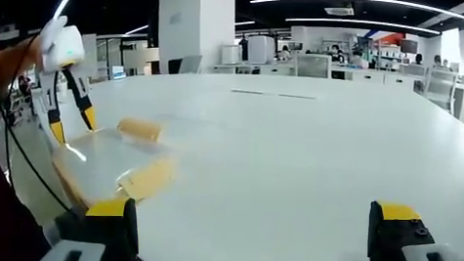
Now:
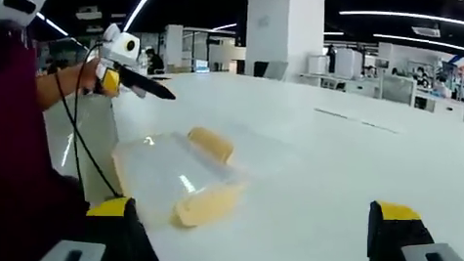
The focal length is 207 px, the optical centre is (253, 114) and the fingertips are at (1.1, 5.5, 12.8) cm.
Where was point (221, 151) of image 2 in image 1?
[150, 133]
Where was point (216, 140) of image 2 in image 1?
[144, 126]
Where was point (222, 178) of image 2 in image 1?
[156, 156]
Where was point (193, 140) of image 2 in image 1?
[123, 130]
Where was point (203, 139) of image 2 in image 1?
[132, 127]
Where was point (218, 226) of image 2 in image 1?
[163, 193]
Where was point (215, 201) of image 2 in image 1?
[154, 176]
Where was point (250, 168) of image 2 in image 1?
[181, 145]
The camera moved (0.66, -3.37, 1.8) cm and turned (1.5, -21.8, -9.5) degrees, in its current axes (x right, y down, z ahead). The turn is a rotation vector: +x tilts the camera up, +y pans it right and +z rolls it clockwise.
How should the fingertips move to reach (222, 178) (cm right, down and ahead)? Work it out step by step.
Same point in image 1: (156, 156)
Lens distortion: large, but it mostly cancels out here
Corrected for the turn = (156, 156) rotated by (-1.5, 21.8, 9.5) degrees = (235, 148)
Disparity in y = 148 - 178 = -30 px
Pixels from centre = 148 - 114 = 34 px
Depth = (focal length * move down - pixels from centre * move ahead) / disparity = (207 * (-3.37) - 34 * 1.8) / (-30) = (-697.59 - 61.2) / (-30) = -758.79 / (-30) = 25.3 cm
Right of the camera ~ -3.9 cm
Down from the camera ~ 8.1 cm
From the fingertips = (right, down, depth) - fingertips = (-3.9, 8.1, 25.3) - (1.1, 5.5, 12.8) = (-5.0, 2.6, 12.5) cm
Between the fingers? no
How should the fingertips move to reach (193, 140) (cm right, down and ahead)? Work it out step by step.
Same point in image 1: (123, 130)
Lens distortion: too large to triangulate
Depth by eye ~ 33.2 cm
Right of the camera ~ -9.8 cm
Down from the camera ~ 4.2 cm
From the fingertips = (right, down, depth) - fingertips = (-9.8, 4.2, 33.2) - (1.1, 5.5, 12.8) = (-10.9, -1.3, 20.4) cm
Between the fingers? no
